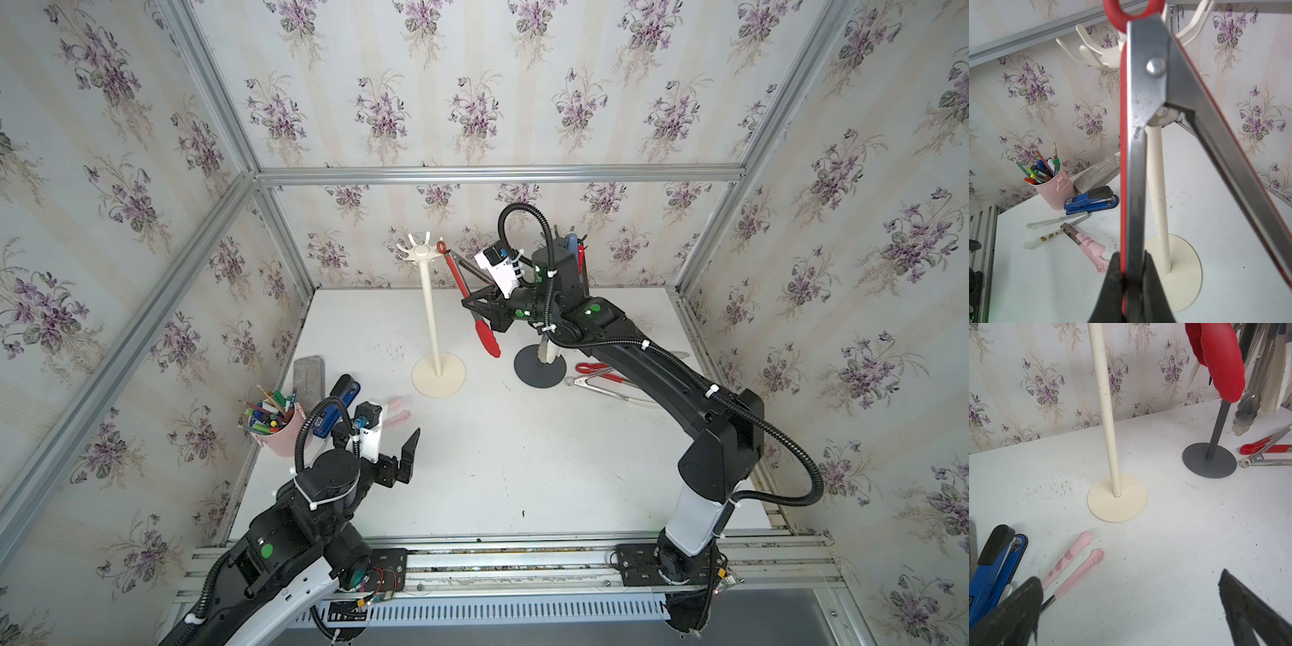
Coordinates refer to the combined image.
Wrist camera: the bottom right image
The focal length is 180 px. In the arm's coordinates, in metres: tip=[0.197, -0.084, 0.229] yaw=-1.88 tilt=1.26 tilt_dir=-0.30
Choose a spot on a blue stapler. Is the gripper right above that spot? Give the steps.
Blue stapler: at (993, 574)
Going straight down, the gripper lands at: (1138, 642)
Error right in the picture ≈ -0.223 m
Error up in the picture ≈ 0.075 m
Picture right, in the arm's axes = (cos(yaw), sin(yaw)) = (cos(-1.88), sin(-1.88)) = (-0.304, -0.953)
Picture up, in the arm's axes = (-sin(yaw), cos(yaw)) = (0.953, -0.304)
Move = error right × picture right + error up × picture up = -0.223 × (-0.304, -0.953) + 0.075 × (0.953, -0.304) = (0.139, 0.190) m
Goal = tip + move = (0.197, -0.084) + (0.139, 0.190) = (0.336, 0.106) m
Length of the move = √(0.139² + 0.190²) = 0.235 m
Lined up (within 0.02 m)? 0.235 ≥ 0.02, so no
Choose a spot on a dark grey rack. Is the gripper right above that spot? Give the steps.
Dark grey rack: at (1208, 463)
Going straight down, the gripper lands at: (1138, 642)
Error right in the picture ≈ 0.197 m
Error up in the picture ≈ 0.344 m
Picture right, in the arm's axes = (cos(yaw), sin(yaw)) = (cos(-1.88), sin(-1.88)) = (-0.304, -0.953)
Picture up, in the arm's axes = (-sin(yaw), cos(yaw)) = (0.953, -0.304)
Move = error right × picture right + error up × picture up = 0.197 × (-0.304, -0.953) + 0.344 × (0.953, -0.304) = (0.268, -0.292) m
Goal = tip + move = (0.197, -0.084) + (0.268, -0.292) = (0.465, -0.376) m
Length of the move = √(0.268² + (-0.292)²) = 0.396 m
Lined up (within 0.02 m)? 0.396 ≥ 0.02, so no
